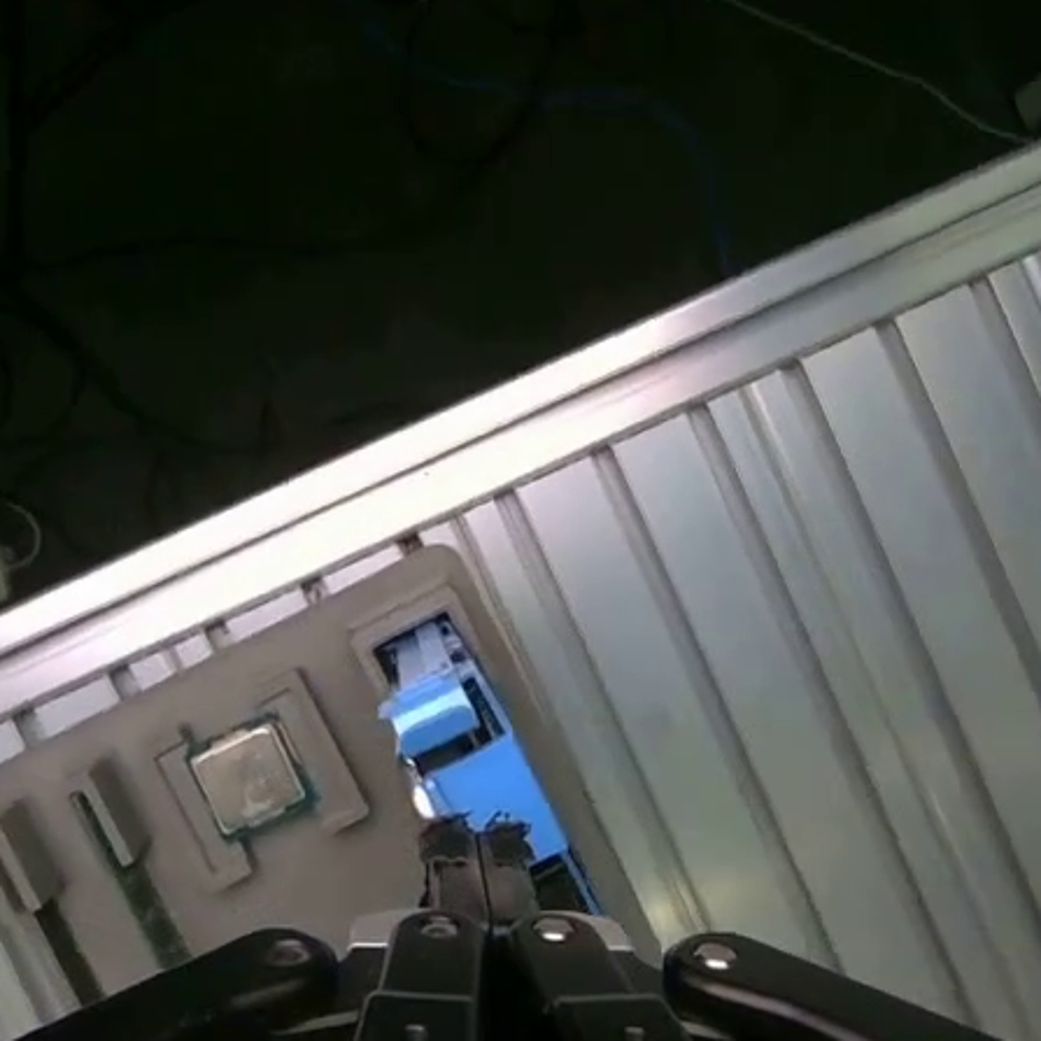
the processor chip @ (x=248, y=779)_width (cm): 3
